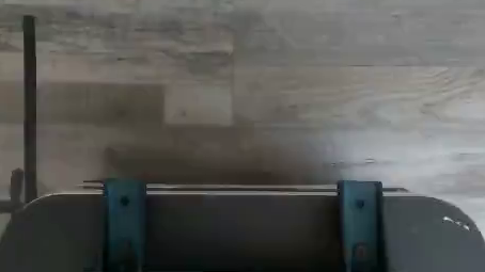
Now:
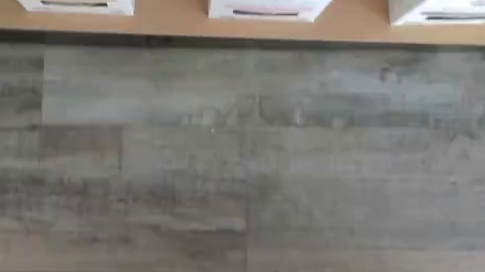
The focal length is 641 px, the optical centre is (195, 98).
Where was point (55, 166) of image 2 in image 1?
[87, 4]
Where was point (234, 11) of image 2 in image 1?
out of view
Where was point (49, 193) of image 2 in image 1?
[83, 24]
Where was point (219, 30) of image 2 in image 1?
out of view
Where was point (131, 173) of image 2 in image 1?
[146, 9]
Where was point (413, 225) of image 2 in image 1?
[363, 48]
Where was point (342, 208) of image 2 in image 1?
[308, 35]
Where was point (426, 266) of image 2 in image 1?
[371, 78]
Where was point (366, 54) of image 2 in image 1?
out of view
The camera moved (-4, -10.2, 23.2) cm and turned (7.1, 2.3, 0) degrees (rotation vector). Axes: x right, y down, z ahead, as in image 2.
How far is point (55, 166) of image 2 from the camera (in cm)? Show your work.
Match in image 1: (87, 4)
Lens distortion: small
Without the rotation = (87, 4) rotated by (-7.1, -2.3, 0) degrees = (62, 84)
Parallax in y = 84 − 166 = -82 px
Pixels from centre = 84 − 98 = -14 px
Depth = (focal length × move down − pixels from centre × move ahead) ÷ parallax = (641 × (-10.2) − (-14) × 23.2) ÷ (-82) = (-6538.2 − (-324.8)) ÷ (-82) = -6213.4 ÷ (-82) = 75.8 cm
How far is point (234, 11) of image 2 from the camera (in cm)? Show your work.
Match in image 1: out of view, so can't triangulate
Depth ≈ 67.8 cm
